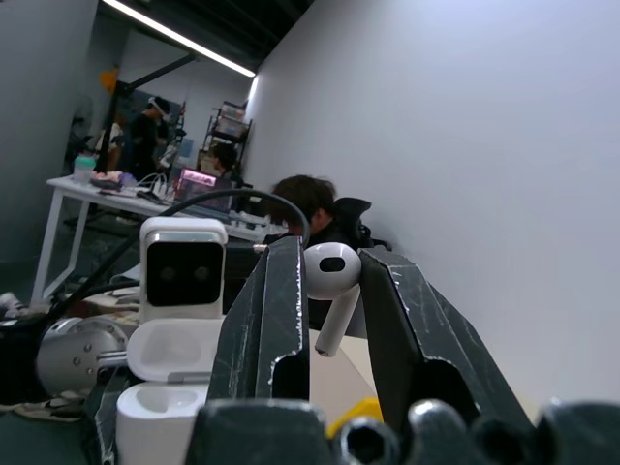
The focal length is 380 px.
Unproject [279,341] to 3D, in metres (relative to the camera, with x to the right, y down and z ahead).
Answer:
(-0.004, 0.017, 0.060)

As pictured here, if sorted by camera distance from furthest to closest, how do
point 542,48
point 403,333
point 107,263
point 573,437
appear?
point 542,48 → point 107,263 → point 403,333 → point 573,437

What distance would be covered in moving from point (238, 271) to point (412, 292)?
0.17 meters

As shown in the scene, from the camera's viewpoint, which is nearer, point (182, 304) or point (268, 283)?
point (268, 283)

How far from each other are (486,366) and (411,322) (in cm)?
1.3

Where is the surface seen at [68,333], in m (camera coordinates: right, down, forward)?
(-0.166, 0.072, 0.264)

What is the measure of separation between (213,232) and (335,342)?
10.6 cm

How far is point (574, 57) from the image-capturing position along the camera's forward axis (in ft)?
2.84

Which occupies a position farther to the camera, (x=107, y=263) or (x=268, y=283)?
(x=107, y=263)

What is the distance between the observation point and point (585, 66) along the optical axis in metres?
0.84

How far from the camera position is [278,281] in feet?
0.24

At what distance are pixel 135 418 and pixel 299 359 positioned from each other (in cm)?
8.6

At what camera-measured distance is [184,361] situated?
0.14 metres

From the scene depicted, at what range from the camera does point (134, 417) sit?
0.382ft

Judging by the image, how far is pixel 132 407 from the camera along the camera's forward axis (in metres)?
0.12

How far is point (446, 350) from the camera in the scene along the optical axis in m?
0.06

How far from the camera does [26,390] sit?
27.1 cm

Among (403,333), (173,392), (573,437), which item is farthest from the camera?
(173,392)

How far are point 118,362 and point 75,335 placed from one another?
0.386 feet

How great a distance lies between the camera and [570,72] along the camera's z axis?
0.87m

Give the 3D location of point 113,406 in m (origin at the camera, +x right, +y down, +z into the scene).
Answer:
(-0.075, 0.068, 0.147)

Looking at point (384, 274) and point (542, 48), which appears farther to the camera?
point (542, 48)
